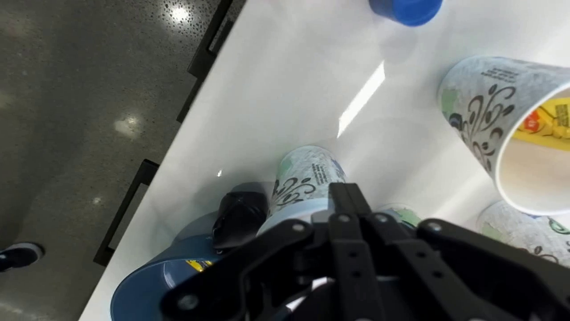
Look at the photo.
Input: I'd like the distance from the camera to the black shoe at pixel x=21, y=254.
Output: About 131.1 cm.
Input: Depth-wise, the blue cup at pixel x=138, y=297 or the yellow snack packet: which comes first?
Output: Pretty sure it's the yellow snack packet.
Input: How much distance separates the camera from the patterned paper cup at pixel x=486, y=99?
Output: Close to 20.4 cm.
